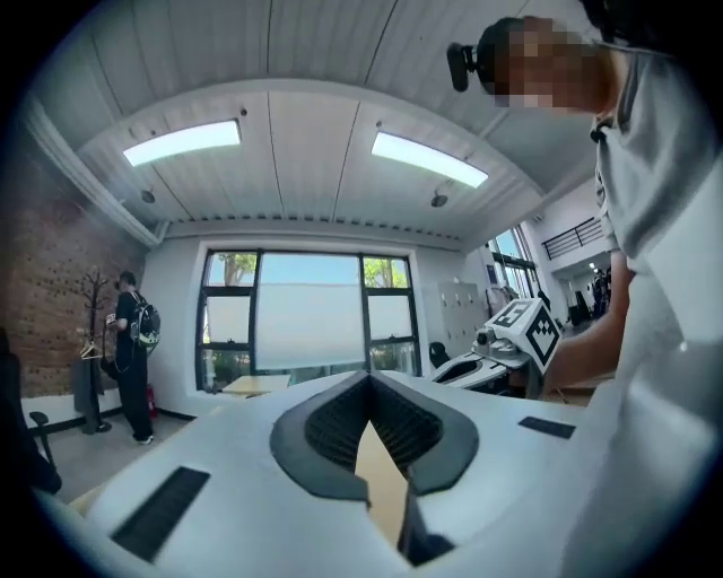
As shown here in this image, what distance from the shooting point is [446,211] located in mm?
2389

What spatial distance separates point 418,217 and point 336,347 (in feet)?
7.99

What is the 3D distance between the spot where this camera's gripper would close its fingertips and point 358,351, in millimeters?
2670

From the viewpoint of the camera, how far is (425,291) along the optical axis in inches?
109.14

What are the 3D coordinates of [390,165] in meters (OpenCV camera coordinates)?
(0.280, -1.335, 1.606)

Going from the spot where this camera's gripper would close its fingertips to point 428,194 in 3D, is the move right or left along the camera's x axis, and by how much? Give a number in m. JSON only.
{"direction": "right", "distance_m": 0.857}

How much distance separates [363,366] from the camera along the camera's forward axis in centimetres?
256.1

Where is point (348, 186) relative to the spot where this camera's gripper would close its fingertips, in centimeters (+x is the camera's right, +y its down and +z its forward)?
(-20.1, -128.9, 178.1)

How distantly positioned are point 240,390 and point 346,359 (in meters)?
1.56

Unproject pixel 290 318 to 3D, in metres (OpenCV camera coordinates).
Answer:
(-1.124, 0.471, 2.471)

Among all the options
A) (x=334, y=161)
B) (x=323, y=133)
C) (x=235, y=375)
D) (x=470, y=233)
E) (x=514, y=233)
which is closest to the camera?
(x=323, y=133)

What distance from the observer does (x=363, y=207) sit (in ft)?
7.47

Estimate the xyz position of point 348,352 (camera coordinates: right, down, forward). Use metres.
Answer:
(-0.248, 1.011, 2.562)

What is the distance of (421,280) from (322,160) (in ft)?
7.64

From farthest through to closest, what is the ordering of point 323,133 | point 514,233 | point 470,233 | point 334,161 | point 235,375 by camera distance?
1. point 514,233
2. point 470,233
3. point 235,375
4. point 334,161
5. point 323,133

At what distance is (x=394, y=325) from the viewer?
9.407ft

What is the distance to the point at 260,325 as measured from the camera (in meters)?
2.30

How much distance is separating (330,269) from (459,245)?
2680mm

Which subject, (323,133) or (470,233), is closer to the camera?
(323,133)

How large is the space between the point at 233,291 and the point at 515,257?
7.60m

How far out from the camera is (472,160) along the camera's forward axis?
57.33 inches

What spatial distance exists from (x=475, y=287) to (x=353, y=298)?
208.8 cm

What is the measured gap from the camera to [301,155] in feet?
4.58

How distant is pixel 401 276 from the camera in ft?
10.45

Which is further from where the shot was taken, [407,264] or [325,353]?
[407,264]

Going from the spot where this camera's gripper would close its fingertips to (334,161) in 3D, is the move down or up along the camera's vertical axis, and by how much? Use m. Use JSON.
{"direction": "up", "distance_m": 1.374}

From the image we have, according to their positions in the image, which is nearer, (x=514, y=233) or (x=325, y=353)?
(x=325, y=353)
